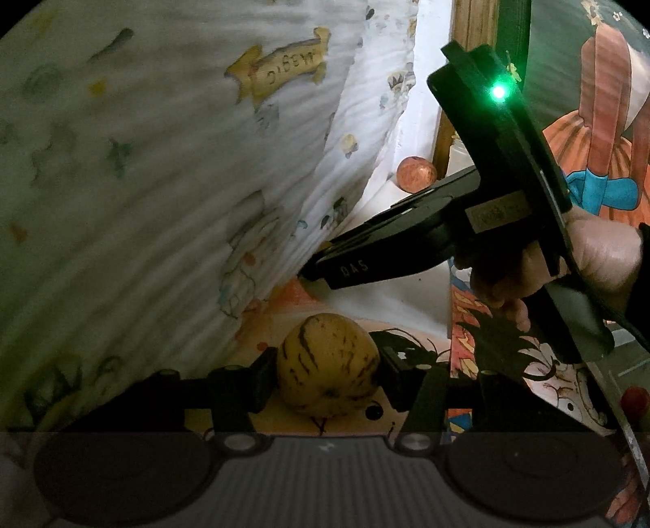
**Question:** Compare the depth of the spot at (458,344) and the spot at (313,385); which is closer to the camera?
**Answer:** The spot at (313,385)

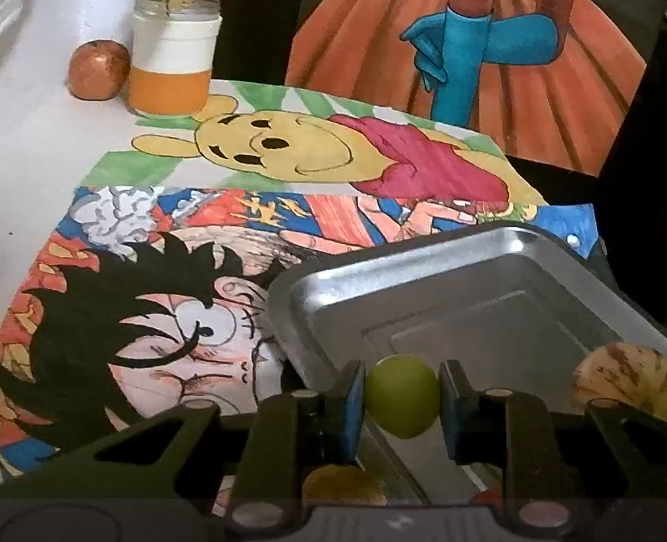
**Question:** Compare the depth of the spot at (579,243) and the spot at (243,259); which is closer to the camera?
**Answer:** The spot at (243,259)

